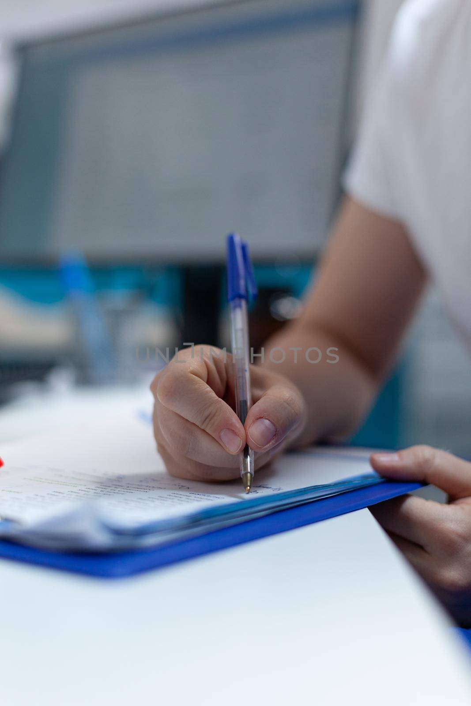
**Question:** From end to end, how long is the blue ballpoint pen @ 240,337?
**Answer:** 14.4 cm end to end.

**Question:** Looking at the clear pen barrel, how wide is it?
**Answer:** Something like 0.8 cm.

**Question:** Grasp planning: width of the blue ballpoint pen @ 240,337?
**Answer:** Something like 0.8 cm.

